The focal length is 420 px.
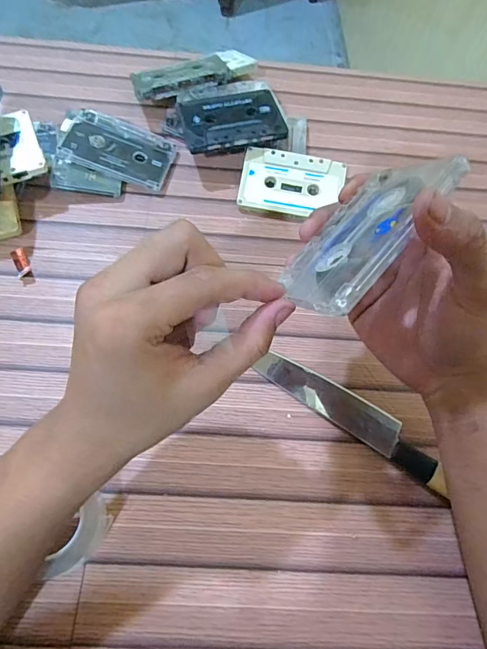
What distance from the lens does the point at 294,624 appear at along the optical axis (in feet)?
0.860

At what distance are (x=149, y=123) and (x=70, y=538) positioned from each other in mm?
401

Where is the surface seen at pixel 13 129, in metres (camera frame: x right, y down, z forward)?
(-0.211, -0.179, 0.384)

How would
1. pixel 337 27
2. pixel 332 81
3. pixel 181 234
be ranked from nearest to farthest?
pixel 181 234, pixel 332 81, pixel 337 27

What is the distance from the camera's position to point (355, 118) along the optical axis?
484 mm

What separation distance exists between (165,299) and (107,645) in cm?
21.9

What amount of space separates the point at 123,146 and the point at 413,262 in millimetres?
306

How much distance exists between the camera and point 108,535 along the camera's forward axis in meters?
0.277

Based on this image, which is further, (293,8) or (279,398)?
(293,8)

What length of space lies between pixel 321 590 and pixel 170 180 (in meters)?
0.373

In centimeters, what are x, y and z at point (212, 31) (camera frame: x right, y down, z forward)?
(-13.8, -130.3, 185.9)

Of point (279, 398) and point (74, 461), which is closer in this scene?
point (74, 461)

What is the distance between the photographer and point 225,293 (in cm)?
19.8

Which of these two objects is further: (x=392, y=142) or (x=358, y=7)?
(x=358, y=7)

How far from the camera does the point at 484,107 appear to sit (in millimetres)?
518

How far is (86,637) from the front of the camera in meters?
0.252

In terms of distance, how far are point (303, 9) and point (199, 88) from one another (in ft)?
6.664

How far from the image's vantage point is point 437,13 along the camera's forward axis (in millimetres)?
1095

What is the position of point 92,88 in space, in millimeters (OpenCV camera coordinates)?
(-178, -277, 493)

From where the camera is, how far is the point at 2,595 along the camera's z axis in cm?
21.0

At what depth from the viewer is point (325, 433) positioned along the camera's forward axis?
0.318 meters

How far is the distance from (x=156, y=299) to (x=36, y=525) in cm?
13.0

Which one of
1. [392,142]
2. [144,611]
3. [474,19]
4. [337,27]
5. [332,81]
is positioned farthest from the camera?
[337,27]
